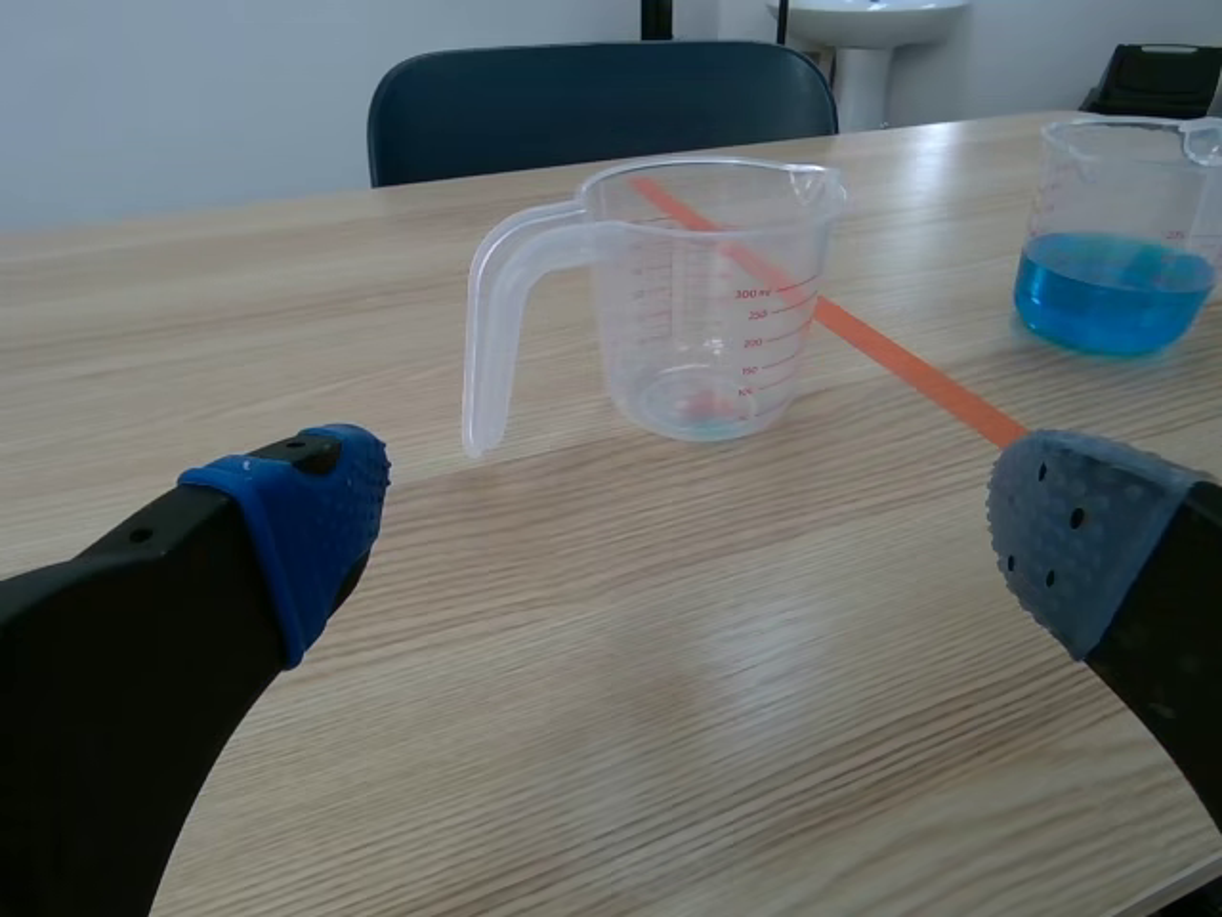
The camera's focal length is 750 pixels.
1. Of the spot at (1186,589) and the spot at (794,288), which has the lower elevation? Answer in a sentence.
The spot at (794,288) is lower.
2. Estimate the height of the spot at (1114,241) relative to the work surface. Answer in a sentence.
It's 5.4cm up.
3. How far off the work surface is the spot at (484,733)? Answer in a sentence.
It's 0.0cm up.
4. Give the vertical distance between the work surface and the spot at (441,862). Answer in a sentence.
Its height is 0.0cm.
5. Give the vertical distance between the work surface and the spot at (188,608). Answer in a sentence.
It's 10.9cm up.
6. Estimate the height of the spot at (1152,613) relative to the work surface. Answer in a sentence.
It's 10.3cm up.
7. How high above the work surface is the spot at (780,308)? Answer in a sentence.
It's 5.9cm up.
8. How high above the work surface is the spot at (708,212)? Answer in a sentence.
Its height is 6.8cm.
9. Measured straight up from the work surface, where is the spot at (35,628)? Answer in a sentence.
It's 12.1cm up.
